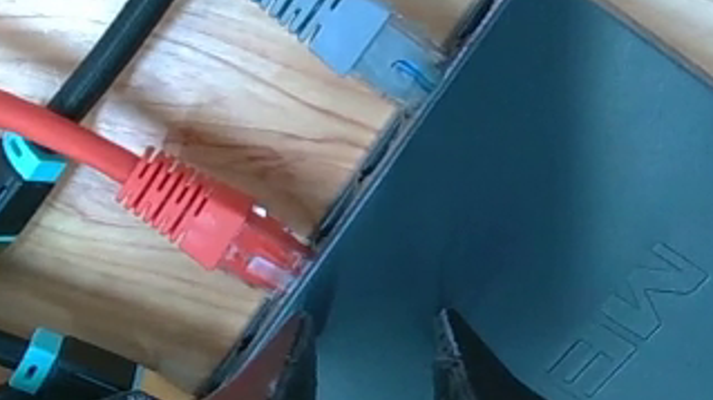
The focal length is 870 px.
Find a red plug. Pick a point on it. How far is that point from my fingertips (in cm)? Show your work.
Where the fingertips would meet: pixel (374, 331), depth: about 14.9 cm
Red plug: pixel (215, 222), depth: about 15.3 cm
Ahead = object depth - fingertip depth = 15.3 - 14.9 = 0.4 cm
Right of the fingertips: about -2.8 cm
Down from the fingertips: about -1.9 cm
Total distance = sqrt(ahead^2 + right^2 + down^2) = sqrt(0.4^2 + (-2.8)^2 + (-1.9)^2) = 3.4 cm
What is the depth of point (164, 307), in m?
0.181
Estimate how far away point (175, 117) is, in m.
0.163
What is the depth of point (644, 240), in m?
0.141
